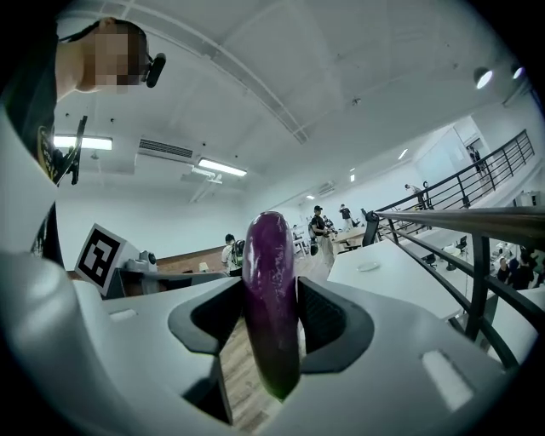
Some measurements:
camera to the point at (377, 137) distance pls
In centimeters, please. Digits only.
226.1
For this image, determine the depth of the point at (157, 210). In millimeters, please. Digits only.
2444
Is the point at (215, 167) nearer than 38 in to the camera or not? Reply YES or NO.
NO.
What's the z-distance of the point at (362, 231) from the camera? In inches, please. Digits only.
86.6
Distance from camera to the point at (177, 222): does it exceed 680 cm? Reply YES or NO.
NO.
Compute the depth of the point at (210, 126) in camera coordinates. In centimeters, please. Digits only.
192.7
